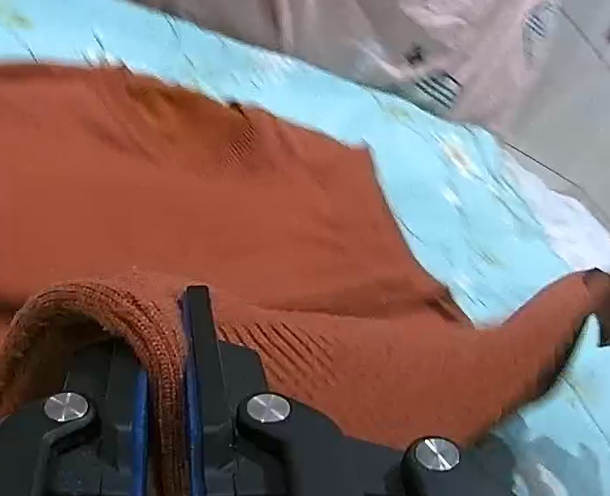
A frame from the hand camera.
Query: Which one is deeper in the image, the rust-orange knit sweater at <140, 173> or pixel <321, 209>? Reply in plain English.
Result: In this photo, of pixel <321, 209> and the rust-orange knit sweater at <140, 173>, the more distant one is pixel <321, 209>.
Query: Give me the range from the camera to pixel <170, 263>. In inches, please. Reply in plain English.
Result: Seen from the camera, pixel <170, 263> lies at a depth of 14.1 inches.
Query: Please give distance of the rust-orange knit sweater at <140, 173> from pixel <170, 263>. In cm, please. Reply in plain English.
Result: The vector from the rust-orange knit sweater at <140, 173> to pixel <170, 263> has a length of 8.6 centimeters.
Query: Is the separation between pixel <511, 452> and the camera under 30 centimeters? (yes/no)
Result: No.
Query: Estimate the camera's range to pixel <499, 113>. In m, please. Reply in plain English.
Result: Pixel <499, 113> sits 1.046 meters from the camera.
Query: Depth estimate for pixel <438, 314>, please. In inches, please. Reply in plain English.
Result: From the lens, pixel <438, 314> is about 21.3 inches away.
